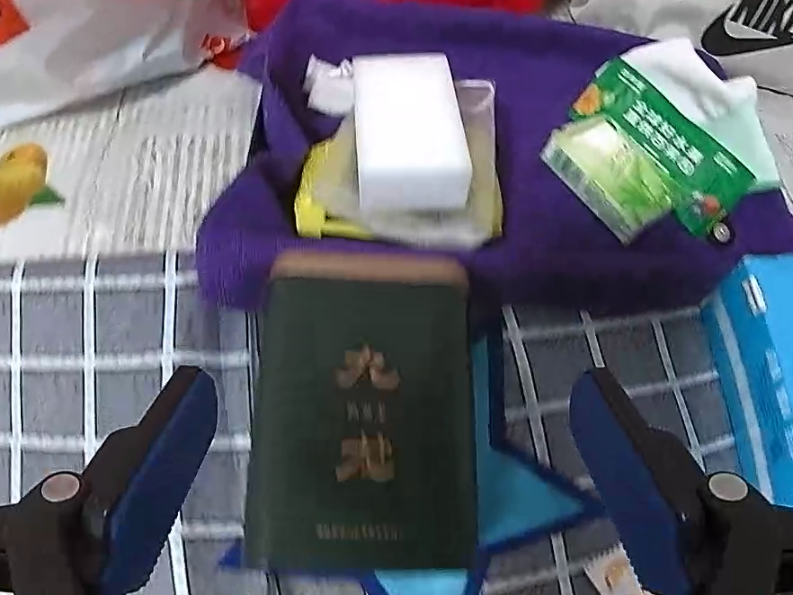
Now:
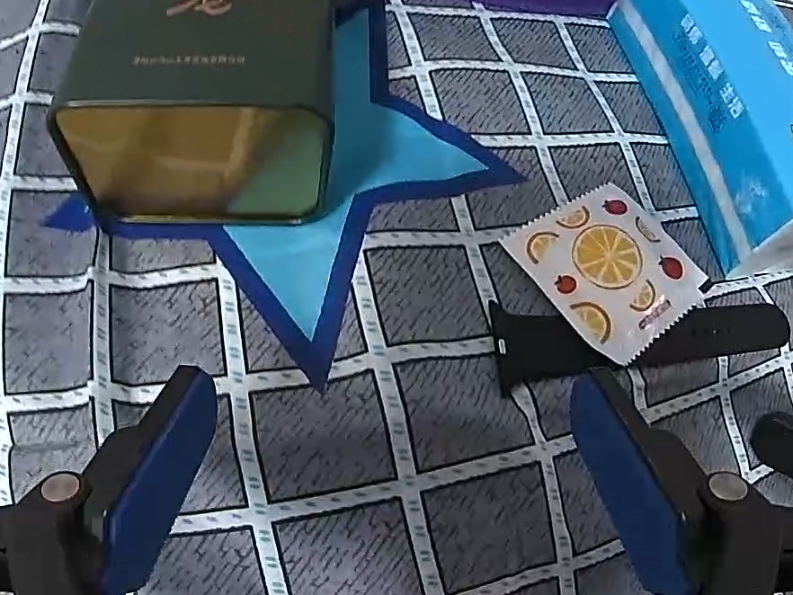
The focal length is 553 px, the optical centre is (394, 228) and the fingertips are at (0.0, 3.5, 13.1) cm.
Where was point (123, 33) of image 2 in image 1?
[301, 497]
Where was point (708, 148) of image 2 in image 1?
[765, 468]
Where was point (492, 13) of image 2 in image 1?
[597, 325]
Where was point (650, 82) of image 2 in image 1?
[728, 381]
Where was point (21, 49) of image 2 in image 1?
[156, 379]
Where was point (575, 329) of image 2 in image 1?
out of view
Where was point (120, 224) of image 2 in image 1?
[284, 567]
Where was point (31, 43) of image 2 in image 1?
[167, 375]
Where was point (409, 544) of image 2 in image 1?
out of view
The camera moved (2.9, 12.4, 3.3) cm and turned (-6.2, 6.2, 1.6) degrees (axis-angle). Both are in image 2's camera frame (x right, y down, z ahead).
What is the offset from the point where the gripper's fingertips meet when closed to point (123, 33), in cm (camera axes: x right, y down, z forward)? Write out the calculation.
Match in image 1: (301, 497)
Lens distortion: too large to triangulate
Depth by eye ≈ 13.5 cm
Right of the camera ≈ -7.6 cm
Down from the camera ≈ -5.5 cm
Offset = (right, down, depth) - fingertips = (-7.6, -5.5, 13.5) - (0.0, 3.5, 13.1) = (-7.6, -9.0, 0.4) cm
Between the fingers? no
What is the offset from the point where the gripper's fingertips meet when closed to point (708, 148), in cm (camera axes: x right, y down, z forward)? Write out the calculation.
Match in image 1: (765, 468)
Lens distortion: too large to triangulate
Depth by eye ≈ 20.7 cm
Right of the camera ≈ 13.4 cm
Down from the camera ≈ -3.4 cm
Offset = (right, down, depth) - fingertips = (13.4, -3.4, 20.7) - (0.0, 3.5, 13.1) = (13.4, -6.9, 7.6) cm
Between the fingers? no
